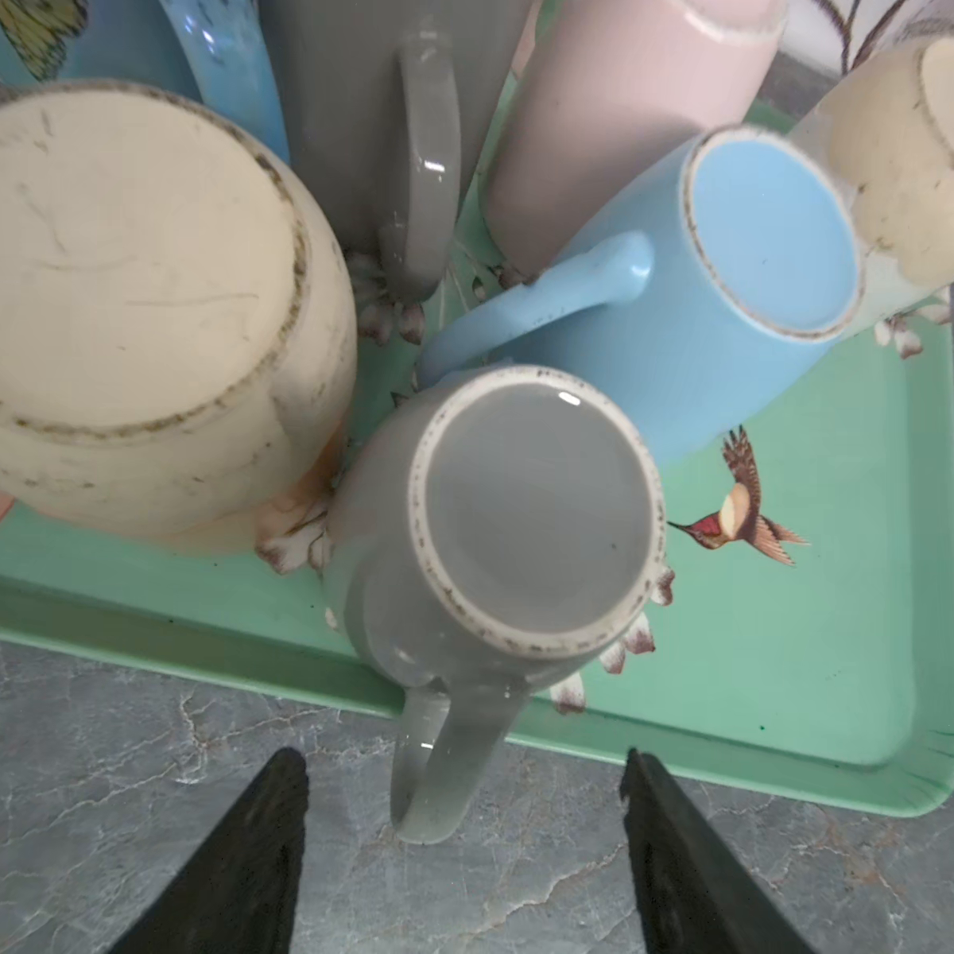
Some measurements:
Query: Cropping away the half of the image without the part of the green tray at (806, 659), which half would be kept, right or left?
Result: right
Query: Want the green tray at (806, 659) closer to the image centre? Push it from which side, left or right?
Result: right
